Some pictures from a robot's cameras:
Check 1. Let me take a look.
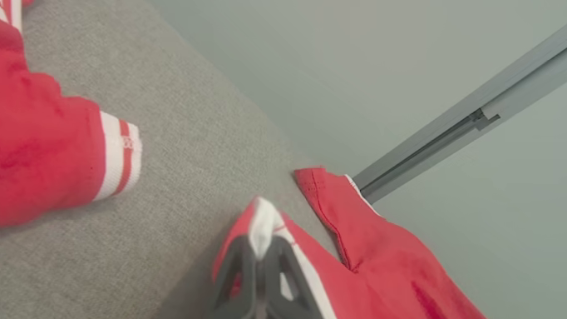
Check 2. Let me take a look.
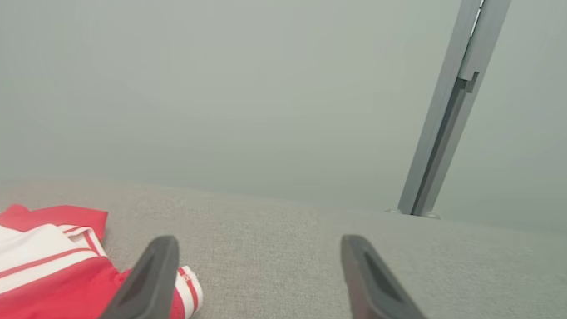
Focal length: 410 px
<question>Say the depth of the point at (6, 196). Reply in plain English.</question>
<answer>The camera depth at the point at (6, 196) is 37.5 cm.</answer>
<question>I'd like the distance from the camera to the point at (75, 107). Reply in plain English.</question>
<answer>The camera sees the point at (75, 107) at a depth of 71.2 cm.</answer>
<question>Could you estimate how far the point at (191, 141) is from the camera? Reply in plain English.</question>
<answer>Seen from the camera, the point at (191, 141) lies at a depth of 72.8 cm.</answer>
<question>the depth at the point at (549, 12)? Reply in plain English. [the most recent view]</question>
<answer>The camera depth at the point at (549, 12) is 65.2 cm.</answer>
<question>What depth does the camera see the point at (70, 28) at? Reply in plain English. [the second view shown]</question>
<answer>The point at (70, 28) appears at a camera distance of 66.8 cm.</answer>
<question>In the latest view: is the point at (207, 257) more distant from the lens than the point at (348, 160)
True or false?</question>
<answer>false</answer>
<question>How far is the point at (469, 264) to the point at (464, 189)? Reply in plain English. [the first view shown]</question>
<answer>The vector from the point at (469, 264) to the point at (464, 189) has a length of 16.9 cm.</answer>
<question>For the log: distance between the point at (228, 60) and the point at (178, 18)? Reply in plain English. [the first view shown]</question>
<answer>The straight-line distance between the point at (228, 60) and the point at (178, 18) is 9.1 cm.</answer>
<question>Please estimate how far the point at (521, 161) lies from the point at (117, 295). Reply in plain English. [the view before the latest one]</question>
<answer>From the point at (521, 161) to the point at (117, 295) it is 68.1 cm.</answer>
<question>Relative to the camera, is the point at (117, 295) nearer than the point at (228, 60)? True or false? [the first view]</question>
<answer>true</answer>
